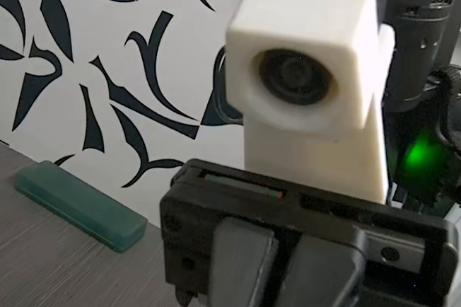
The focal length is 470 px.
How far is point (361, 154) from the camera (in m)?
0.146
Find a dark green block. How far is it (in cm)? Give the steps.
Pixel: (62, 192)
Edges: (22, 170), (139, 239)
Size in the image = sqrt((139 - 22)**2 + (239 - 170)**2) = 136 px
Physical size ~ 20.1 cm
Depth = focal length * physical size / size in the image = 470 * 20.1 / 136 = 69.5 cm
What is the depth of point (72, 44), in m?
0.802
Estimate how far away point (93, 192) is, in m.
0.724
